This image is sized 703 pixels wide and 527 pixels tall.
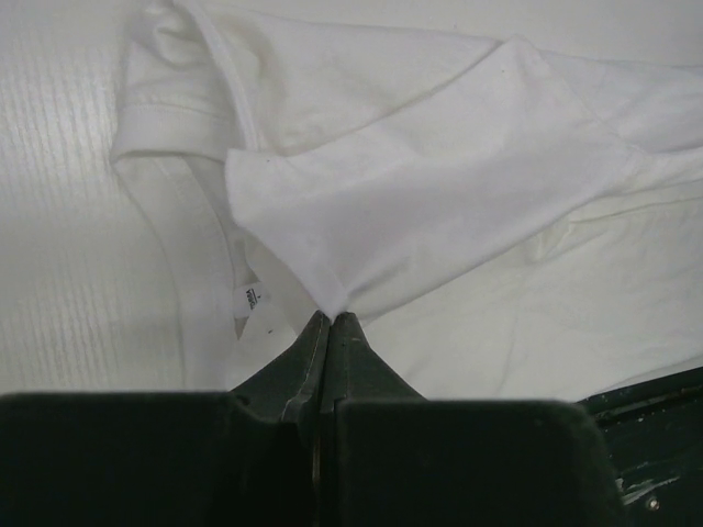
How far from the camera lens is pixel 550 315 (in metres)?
0.270

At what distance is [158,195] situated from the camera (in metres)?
0.183

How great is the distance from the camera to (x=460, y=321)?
246mm

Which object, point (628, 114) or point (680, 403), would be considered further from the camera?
point (680, 403)

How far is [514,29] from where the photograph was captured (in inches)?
8.94

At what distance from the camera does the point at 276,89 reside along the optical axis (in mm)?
190

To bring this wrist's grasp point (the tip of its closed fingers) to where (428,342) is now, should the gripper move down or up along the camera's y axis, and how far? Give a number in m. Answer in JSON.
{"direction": "down", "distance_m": 0.022}

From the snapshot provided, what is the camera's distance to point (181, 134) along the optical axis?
0.588 feet

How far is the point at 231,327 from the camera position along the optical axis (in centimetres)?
20.1

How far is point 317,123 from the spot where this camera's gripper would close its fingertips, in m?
0.098

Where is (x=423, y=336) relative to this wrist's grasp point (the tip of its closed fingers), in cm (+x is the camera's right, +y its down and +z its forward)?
(4.5, 1.9, 9.0)

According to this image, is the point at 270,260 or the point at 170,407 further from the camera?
the point at 270,260

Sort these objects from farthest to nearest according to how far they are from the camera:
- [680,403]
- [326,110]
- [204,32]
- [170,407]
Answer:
[680,403] → [326,110] → [204,32] → [170,407]

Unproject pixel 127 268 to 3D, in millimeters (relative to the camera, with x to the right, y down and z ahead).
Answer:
(-97, 0, 183)

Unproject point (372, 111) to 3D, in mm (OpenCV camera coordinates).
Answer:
(9, -75, 205)

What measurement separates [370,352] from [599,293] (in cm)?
23.8

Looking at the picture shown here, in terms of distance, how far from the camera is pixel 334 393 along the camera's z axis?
7.9 cm

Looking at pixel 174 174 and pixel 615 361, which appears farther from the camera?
pixel 615 361

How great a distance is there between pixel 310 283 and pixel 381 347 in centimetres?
8.7

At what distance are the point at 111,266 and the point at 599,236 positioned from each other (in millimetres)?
275

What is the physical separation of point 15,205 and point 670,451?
0.455 m

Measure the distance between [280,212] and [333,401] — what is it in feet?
0.391

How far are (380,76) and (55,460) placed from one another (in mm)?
204

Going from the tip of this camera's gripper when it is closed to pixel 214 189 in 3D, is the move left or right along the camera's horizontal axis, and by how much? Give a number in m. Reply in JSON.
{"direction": "left", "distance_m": 0.055}

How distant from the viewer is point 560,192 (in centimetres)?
23.2

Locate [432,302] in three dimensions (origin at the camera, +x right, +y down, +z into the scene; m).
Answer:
(0.043, 0.019, 0.238)

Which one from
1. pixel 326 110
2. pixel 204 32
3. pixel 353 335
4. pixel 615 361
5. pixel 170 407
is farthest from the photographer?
pixel 615 361
